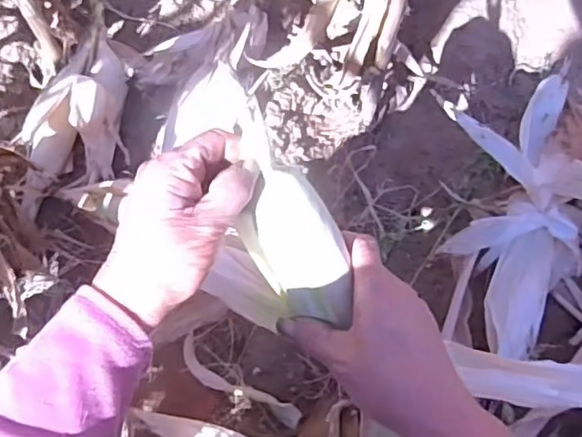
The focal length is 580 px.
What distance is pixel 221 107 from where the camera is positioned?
826 mm

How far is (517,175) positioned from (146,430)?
589 millimetres

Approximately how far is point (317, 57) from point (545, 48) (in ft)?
1.312

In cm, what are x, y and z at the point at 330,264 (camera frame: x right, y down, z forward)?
(2.5, 2.8, 38.1)

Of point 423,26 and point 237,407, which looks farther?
point 423,26

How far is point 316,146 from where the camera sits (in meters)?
0.957

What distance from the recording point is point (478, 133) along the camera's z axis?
0.839m

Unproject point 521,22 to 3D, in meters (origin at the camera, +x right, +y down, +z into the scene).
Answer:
(0.413, -0.353, 1.022)

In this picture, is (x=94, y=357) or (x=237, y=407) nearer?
(x=94, y=357)

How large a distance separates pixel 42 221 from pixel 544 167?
73.7 centimetres

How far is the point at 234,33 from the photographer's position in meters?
0.853

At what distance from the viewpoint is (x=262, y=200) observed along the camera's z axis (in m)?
0.358

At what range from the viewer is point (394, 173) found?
38.17 inches

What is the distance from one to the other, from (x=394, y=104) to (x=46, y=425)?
799 mm

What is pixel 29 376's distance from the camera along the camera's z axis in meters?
0.295

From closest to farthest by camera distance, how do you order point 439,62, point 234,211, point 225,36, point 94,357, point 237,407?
point 94,357, point 234,211, point 237,407, point 225,36, point 439,62

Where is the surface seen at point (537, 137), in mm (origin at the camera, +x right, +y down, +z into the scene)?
(358, -120, 850)

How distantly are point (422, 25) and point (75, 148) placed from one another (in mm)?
631

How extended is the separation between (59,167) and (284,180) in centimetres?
67.5

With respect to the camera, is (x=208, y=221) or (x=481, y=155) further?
(x=481, y=155)

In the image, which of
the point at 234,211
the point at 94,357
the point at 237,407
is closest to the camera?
the point at 94,357

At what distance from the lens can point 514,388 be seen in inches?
17.22

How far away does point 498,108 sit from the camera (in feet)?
3.015
